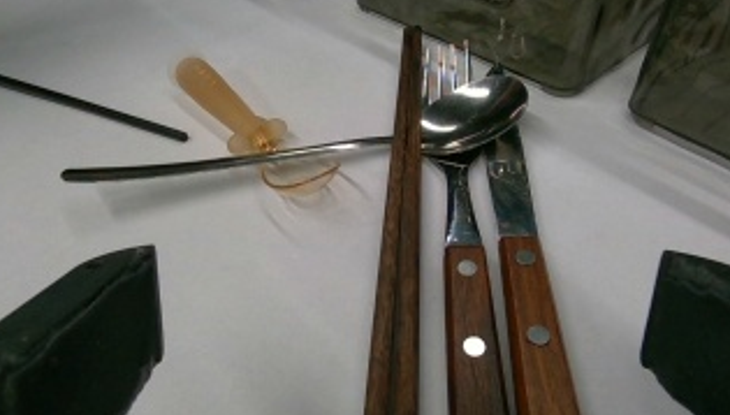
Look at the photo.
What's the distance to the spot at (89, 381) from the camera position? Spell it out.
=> seven centimetres
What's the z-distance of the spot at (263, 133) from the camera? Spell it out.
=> twenty-one centimetres
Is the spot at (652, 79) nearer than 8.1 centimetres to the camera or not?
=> no
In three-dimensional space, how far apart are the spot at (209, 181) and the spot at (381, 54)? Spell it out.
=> eleven centimetres
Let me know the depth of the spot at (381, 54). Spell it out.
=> twenty-six centimetres
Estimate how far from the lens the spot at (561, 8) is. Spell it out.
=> twenty centimetres
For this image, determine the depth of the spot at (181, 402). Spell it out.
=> fourteen centimetres
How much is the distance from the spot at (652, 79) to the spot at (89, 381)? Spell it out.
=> twenty centimetres
